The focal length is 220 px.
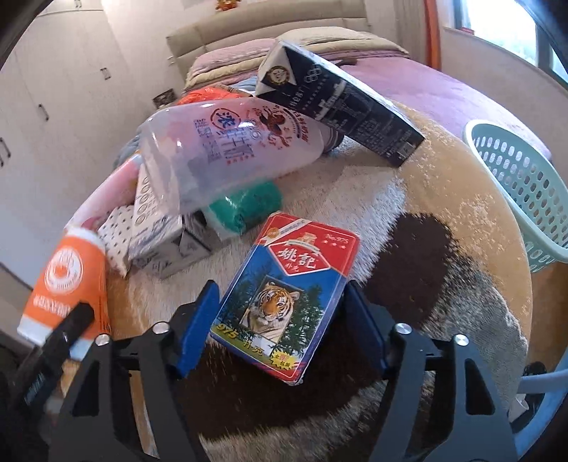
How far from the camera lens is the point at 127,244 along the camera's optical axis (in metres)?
0.159

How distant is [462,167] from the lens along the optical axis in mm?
147

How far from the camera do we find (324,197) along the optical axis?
16.2cm

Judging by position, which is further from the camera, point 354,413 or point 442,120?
point 442,120

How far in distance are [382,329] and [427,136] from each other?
20.5cm

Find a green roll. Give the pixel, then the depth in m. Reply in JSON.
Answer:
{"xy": [245, 210], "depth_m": 0.144}

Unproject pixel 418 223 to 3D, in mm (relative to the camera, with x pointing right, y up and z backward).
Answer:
(93, 5, -132)

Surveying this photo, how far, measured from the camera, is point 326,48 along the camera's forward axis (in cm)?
110.7

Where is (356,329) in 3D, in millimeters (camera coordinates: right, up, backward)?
(33, -44, -88)

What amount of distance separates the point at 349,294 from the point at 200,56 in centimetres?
190.1

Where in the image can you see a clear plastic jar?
(227, 149)

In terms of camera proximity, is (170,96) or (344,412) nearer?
(344,412)

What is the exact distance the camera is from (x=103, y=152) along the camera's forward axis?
3.325ft

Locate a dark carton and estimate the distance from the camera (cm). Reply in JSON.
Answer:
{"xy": [337, 100], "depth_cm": 11.9}

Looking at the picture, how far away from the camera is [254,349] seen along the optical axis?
88 mm

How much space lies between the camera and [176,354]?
0.200ft

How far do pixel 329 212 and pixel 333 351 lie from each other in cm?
9.3

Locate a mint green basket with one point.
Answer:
[518, 185]

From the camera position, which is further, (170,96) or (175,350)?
(170,96)

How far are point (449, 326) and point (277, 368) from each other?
9.9cm

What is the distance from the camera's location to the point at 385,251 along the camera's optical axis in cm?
12.8
